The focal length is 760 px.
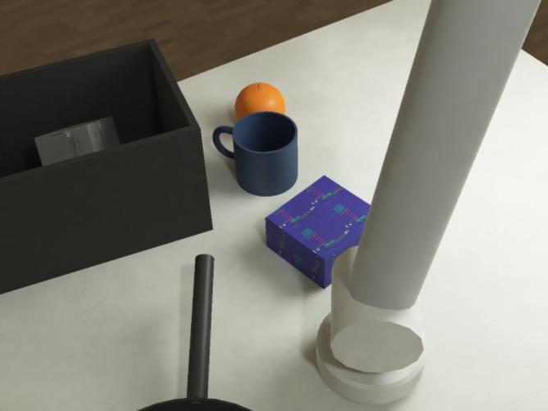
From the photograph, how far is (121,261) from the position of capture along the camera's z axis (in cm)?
94.9

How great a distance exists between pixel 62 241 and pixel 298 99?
44.6 cm

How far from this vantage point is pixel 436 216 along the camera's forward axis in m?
0.631

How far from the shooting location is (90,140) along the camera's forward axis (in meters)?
0.914

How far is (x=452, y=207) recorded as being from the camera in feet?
2.101

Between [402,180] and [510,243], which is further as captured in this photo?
[510,243]

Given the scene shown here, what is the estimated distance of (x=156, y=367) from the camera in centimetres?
84.0

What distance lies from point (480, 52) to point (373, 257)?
0.761ft

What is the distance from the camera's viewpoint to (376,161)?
1.064 metres

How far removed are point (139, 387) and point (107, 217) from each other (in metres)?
0.205

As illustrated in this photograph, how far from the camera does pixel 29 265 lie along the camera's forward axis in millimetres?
903

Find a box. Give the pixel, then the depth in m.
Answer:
(316, 228), 0.906 m

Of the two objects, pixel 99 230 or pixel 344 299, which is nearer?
pixel 344 299

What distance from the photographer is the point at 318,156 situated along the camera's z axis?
1.074 m

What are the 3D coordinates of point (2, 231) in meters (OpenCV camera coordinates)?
(-0.306, 0.029, 0.852)

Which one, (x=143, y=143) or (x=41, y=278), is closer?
(x=143, y=143)

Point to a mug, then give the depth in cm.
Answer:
[262, 165], 98.2 cm

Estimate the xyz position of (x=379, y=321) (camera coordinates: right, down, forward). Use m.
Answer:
(0.098, 0.108, 0.711)

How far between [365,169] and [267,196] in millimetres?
145
